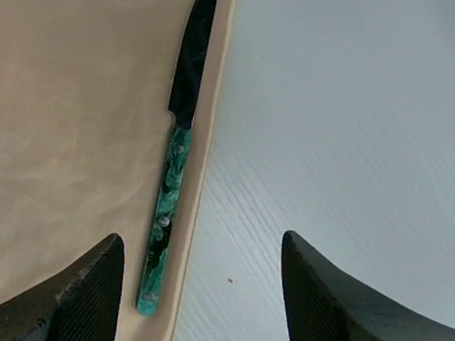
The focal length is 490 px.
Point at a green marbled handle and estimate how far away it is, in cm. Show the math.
Pixel: (178, 147)
Edge pixels: (144, 315), (182, 128)
Apparent size = √((182 - 144)² + (315 - 128)²) = 191 px
Physical size ≈ 11.6 cm
Depth = focal length · physical size / apparent size = 490 · 11.6 / 191 = 29.8 cm
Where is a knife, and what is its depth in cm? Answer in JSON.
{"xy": [189, 69], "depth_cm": 30.8}
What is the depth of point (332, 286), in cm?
10.1
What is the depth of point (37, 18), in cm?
29.0
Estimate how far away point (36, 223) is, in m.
0.286
